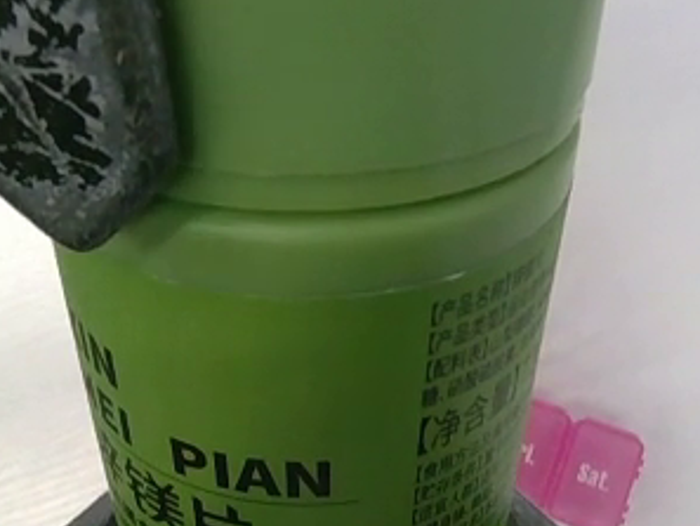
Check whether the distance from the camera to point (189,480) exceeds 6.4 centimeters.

yes

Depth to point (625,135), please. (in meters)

approx. 0.385 meters

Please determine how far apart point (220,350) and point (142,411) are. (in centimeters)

approx. 1.3 centimeters

